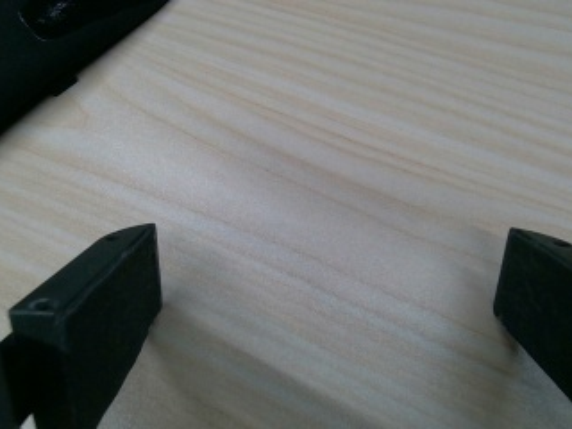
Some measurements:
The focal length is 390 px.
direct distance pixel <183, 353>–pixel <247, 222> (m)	0.039
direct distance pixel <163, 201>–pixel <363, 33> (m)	0.101
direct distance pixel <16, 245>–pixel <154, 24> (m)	0.098
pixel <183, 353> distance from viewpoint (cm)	9.6
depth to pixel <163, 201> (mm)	116
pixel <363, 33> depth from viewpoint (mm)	151
